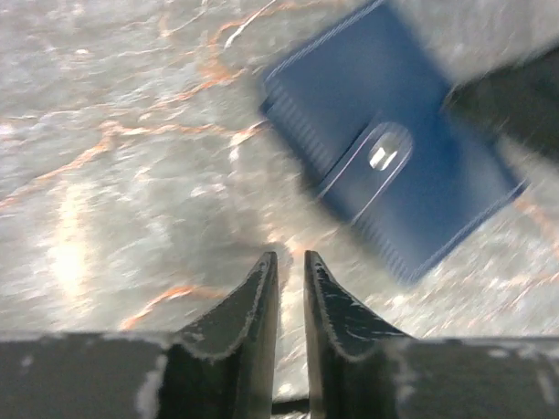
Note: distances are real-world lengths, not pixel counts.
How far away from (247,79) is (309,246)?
7.5 centimetres

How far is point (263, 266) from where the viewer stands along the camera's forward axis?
0.127m

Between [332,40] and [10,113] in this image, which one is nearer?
[10,113]

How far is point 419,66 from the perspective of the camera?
6.70 inches

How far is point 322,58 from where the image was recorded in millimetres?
167

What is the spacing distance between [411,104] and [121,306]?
14.4 centimetres

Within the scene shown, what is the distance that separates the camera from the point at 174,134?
0.516ft

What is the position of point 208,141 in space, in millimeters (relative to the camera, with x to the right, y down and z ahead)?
(-28, -28, 161)

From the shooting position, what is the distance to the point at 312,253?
0.145 meters

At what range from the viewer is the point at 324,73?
166 millimetres

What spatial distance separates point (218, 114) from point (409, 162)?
83mm

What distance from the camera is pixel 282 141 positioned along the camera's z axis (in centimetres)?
16.9

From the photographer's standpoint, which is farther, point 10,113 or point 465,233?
point 465,233

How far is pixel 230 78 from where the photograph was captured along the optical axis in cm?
16.3

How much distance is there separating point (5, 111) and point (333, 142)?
0.401 feet

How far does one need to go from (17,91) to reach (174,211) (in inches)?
2.71

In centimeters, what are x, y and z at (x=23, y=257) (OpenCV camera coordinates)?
(-9.1, 1.7, 14.3)

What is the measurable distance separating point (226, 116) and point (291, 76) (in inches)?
1.27

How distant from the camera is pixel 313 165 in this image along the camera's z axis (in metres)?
0.167

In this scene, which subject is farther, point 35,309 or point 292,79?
point 292,79

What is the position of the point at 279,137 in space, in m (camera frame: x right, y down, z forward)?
(0.000, -0.031, 0.168)
